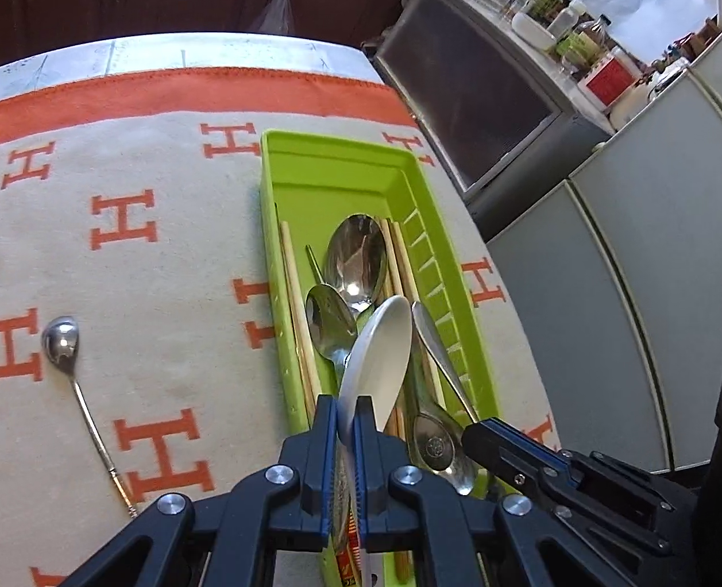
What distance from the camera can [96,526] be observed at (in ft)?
0.369

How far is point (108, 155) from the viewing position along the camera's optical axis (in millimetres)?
200

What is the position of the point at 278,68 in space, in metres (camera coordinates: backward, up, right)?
(-0.328, 0.252, -0.089)

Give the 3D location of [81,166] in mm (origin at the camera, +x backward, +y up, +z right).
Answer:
(-187, 97, -203)

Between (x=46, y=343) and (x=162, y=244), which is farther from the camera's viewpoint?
(x=162, y=244)

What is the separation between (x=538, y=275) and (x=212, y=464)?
63.4cm

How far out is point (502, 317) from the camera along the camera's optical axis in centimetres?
28.6

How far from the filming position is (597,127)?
1.573 feet

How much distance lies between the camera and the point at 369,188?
276 millimetres

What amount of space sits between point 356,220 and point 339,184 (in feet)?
0.180

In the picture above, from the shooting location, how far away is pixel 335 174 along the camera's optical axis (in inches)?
10.05

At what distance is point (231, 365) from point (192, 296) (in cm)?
4.7

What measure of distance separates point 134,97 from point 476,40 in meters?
0.700

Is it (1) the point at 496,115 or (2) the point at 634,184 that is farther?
(1) the point at 496,115

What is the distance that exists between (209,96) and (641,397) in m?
0.718

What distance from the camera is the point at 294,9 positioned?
688 millimetres

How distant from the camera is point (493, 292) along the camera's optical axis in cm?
29.4

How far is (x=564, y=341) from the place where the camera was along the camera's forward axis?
575 mm

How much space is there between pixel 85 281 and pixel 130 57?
278mm

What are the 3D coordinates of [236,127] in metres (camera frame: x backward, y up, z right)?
(-0.259, 0.140, -0.102)

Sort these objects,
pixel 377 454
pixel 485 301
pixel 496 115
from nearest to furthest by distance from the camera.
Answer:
pixel 377 454 → pixel 485 301 → pixel 496 115

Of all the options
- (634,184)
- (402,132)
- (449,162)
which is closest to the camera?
(402,132)
